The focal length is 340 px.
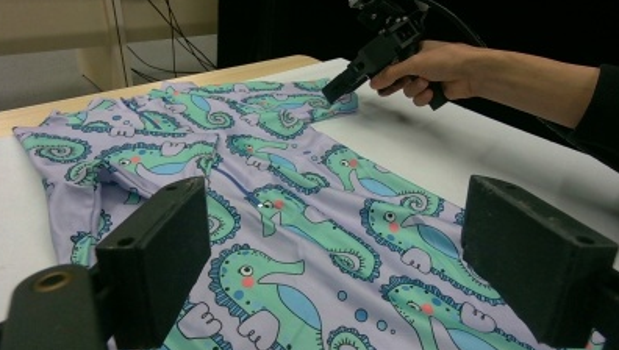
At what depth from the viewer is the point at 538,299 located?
2.88 inches

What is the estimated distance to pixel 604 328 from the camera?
0.210ft

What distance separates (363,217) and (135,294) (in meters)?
0.231

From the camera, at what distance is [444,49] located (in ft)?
1.249

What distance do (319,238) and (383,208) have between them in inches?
2.47

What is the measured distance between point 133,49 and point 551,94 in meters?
2.293

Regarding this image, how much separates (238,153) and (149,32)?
158.4 centimetres

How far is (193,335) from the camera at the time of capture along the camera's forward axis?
189mm

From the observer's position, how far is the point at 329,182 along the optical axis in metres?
0.321

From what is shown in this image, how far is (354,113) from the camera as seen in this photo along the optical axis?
45.5 cm

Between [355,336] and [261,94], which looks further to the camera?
[261,94]

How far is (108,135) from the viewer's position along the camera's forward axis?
0.318 m

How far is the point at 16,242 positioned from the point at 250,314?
163 mm

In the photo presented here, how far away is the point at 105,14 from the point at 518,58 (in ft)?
5.362

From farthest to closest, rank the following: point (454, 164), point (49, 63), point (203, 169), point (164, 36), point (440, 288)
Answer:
point (49, 63) > point (164, 36) > point (454, 164) > point (203, 169) > point (440, 288)

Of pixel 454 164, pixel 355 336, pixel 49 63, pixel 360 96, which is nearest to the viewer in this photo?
pixel 355 336

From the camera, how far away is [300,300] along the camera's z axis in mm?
217

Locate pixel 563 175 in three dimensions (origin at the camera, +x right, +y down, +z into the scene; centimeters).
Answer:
(30.5, 0.1, 40.4)

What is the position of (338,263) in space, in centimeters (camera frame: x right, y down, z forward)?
(2.0, 6.2, 23.8)

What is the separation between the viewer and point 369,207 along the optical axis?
286mm

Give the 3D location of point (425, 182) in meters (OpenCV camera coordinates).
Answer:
(0.119, 0.007, 0.347)

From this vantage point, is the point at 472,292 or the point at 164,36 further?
the point at 164,36

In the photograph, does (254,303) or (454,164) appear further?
(454,164)
